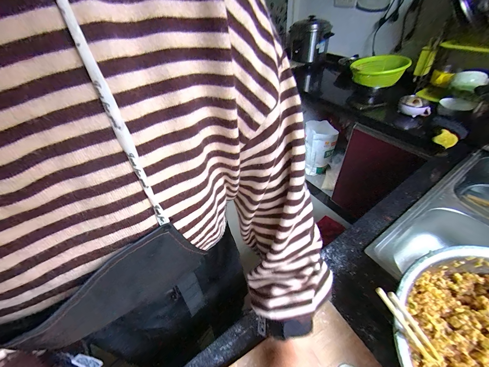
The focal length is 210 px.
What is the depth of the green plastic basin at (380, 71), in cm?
111.0
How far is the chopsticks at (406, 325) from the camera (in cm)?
30.0
